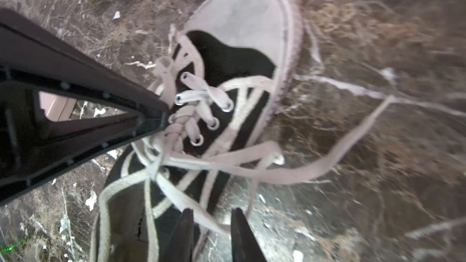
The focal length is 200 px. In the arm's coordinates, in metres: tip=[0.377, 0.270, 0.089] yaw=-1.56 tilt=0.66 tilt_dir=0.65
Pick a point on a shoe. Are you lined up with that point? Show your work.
Shoe: pixel (221, 80)
Spot straight below the gripper: (249, 175)
Error right in the picture ≈ -0.010 m
Error up in the picture ≈ 0.070 m
Picture right, in the arm's axes = (cos(yaw), sin(yaw)) = (cos(-1.56), sin(-1.56)) = (0.011, -1.000)
Picture up, in the arm's axes = (-sin(yaw), cos(yaw)) = (1.000, 0.011)
Move = error right × picture right + error up × picture up = -0.010 × (0.011, -1.000) + 0.070 × (1.000, 0.011) = (0.070, 0.011) m
Goal = tip + move = (0.377, 0.270) + (0.070, 0.011) = (0.447, 0.281) m
Distance to move = √(0.070² + 0.011²) = 0.071 m
Lined up (within 0.02 m)? 0.071 ≥ 0.02, so no
